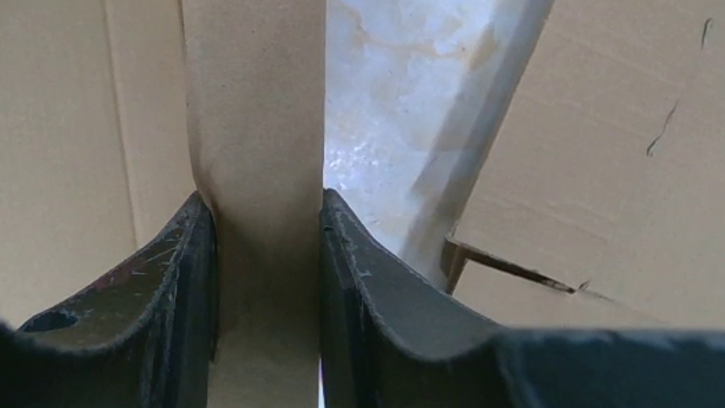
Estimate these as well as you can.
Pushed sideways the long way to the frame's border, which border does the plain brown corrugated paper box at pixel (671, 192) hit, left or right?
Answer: left
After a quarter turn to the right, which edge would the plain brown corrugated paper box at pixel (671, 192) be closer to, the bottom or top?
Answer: bottom
